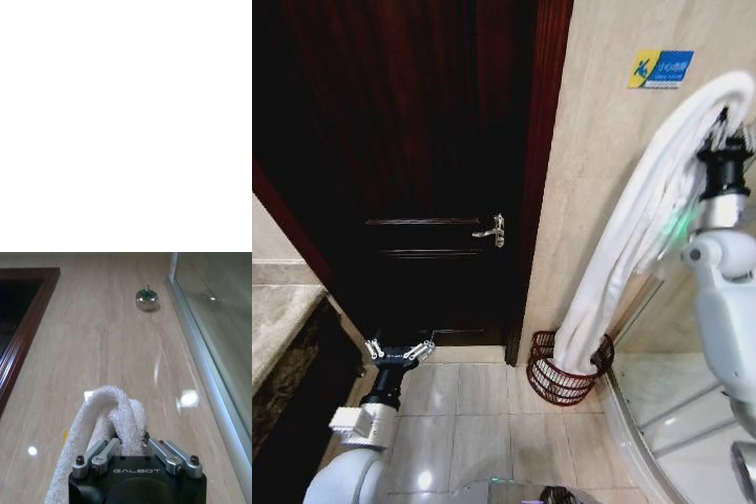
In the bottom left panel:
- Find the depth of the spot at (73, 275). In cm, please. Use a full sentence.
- Relative to the camera, the spot at (73, 275) sits at a depth of 83.3 centimeters.
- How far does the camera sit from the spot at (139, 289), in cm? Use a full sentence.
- The spot at (139, 289) sits 75.4 centimeters from the camera.
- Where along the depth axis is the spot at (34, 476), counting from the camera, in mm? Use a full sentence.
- Seen from the camera, the spot at (34, 476) lies at a depth of 294 millimeters.
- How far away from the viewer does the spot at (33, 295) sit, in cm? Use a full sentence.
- From where the picture was taken, the spot at (33, 295) is about 80.9 centimeters away.
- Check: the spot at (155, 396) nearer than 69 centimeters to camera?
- Yes
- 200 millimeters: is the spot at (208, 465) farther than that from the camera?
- Yes
